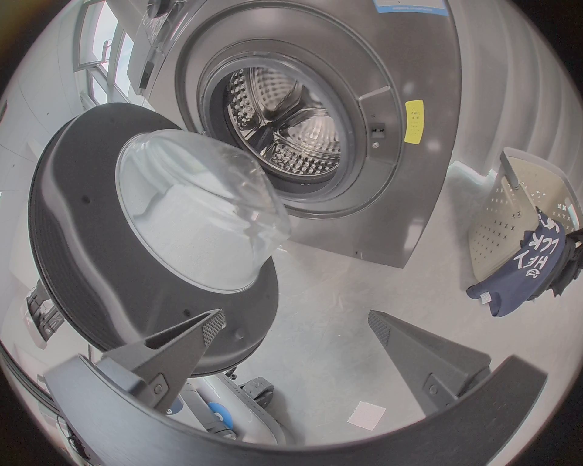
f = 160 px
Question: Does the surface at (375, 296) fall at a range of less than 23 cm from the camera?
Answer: No.

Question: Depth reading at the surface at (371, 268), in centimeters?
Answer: 52.3

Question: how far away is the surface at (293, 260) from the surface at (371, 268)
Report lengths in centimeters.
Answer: 31.6

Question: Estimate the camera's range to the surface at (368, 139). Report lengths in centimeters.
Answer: 18.5

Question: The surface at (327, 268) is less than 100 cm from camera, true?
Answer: Yes.

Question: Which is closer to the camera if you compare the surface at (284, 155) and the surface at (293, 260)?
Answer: surface at (284, 155)

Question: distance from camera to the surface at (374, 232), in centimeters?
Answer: 35.8

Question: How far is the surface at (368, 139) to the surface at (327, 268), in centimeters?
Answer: 48.8

